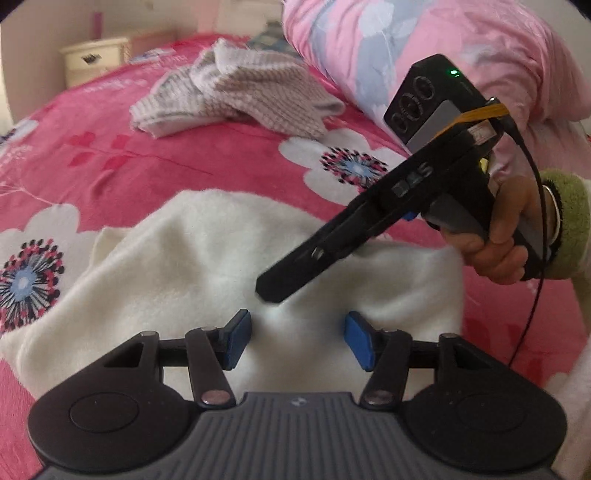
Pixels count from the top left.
**Along the camera's depth axis, how much farther is the point at [177, 54] than the point at [272, 100]?**
roughly 278 millimeters

**Tell me the distance from the camera to the rolled pink quilt seen at [406, 48].**
roughly 360 millimeters

**In this image, which is closer: the pink floral bed cover seen at [185, 163] or the grey knit garment seen at [240, 96]?**
the pink floral bed cover

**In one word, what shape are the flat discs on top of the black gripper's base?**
Round

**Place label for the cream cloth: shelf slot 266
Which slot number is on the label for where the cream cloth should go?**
The cream cloth should go in shelf slot 266.

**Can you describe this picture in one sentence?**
A black gripper with blue-tipped fingers is over a cream piece of cloth on a pink floral bed, while a hand holds another black device on the right and more bedding and clothing lie behind.

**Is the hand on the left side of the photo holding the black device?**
No, the hand is on the right.

